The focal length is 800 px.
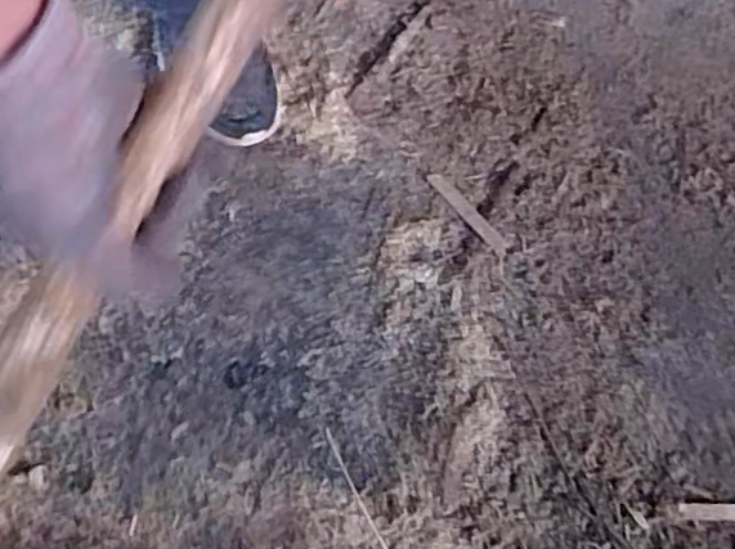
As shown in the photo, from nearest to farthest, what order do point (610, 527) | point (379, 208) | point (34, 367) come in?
1. point (34, 367)
2. point (610, 527)
3. point (379, 208)

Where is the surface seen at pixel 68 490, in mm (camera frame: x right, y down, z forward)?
(-278, 202, 737)

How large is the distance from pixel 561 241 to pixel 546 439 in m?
0.194

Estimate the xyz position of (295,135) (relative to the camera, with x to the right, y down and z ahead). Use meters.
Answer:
(-0.073, -0.140, 0.815)

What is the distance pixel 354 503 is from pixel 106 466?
23.6 centimetres

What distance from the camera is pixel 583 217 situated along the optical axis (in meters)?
0.798

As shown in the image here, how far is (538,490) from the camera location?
2.416ft

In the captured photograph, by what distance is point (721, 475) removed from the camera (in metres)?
0.742

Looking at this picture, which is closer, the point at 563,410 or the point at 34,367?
the point at 34,367

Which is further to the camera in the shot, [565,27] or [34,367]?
[565,27]

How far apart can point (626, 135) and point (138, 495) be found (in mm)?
595

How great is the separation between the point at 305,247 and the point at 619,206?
0.313 m

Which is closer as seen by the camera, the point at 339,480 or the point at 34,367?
the point at 34,367

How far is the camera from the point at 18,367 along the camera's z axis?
37.8cm

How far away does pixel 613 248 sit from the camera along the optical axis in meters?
0.794

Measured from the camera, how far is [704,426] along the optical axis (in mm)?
755

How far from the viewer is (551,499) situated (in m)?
0.735

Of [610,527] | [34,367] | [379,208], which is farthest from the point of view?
[379,208]

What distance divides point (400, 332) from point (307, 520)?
0.642 ft

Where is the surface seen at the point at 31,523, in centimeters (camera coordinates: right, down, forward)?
(-30.8, 22.9, 72.4)

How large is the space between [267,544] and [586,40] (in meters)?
0.594

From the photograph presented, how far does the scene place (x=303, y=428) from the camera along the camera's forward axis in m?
0.750

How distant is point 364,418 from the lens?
2.480 feet
